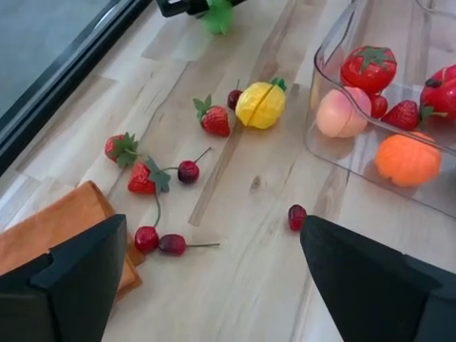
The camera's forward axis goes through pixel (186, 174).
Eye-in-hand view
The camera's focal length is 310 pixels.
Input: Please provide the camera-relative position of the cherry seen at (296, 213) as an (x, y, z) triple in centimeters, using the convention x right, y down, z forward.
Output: [10.1, 3.6, 28.2]
